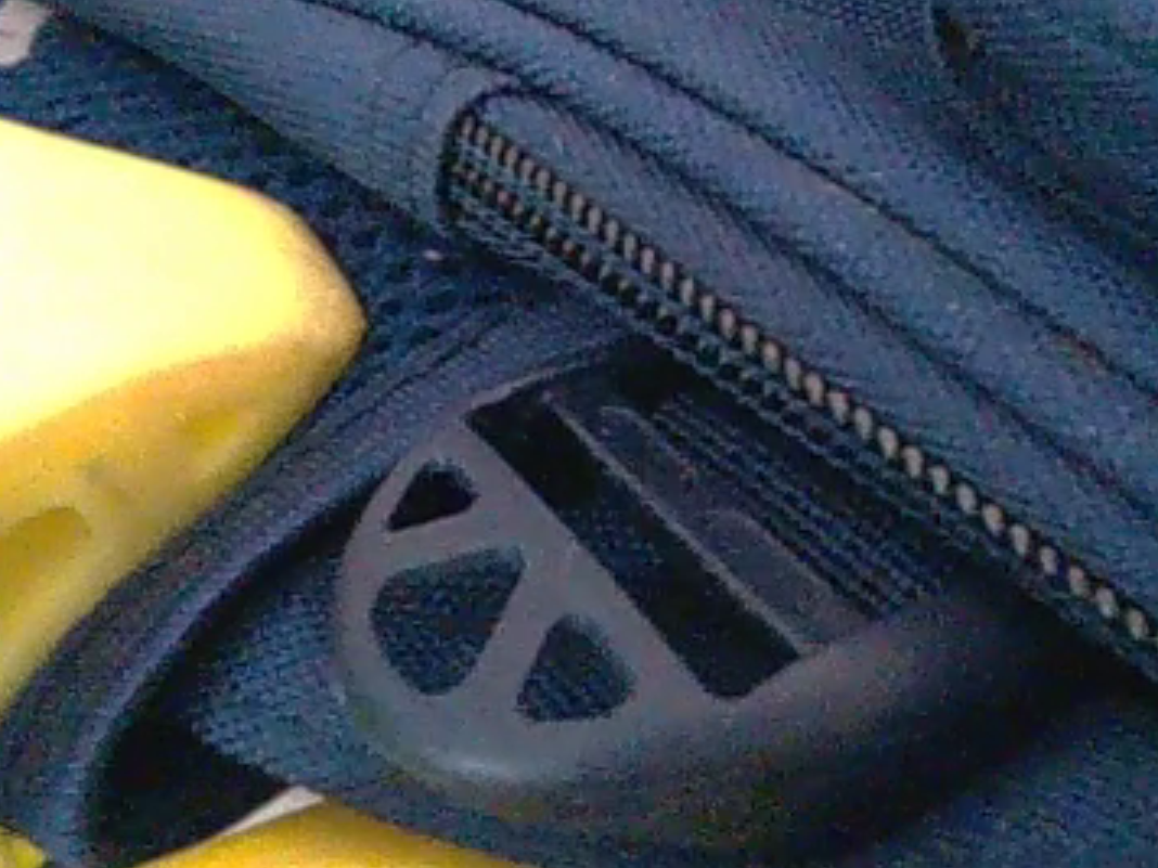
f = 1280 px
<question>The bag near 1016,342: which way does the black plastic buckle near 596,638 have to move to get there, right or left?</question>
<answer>right</answer>
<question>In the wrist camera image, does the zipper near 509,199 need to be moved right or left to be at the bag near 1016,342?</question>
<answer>right</answer>
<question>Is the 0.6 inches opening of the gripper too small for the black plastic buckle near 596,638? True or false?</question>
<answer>true</answer>
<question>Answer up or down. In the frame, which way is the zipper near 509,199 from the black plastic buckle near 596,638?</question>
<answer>up</answer>
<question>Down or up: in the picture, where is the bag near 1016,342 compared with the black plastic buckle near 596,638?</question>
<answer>up</answer>
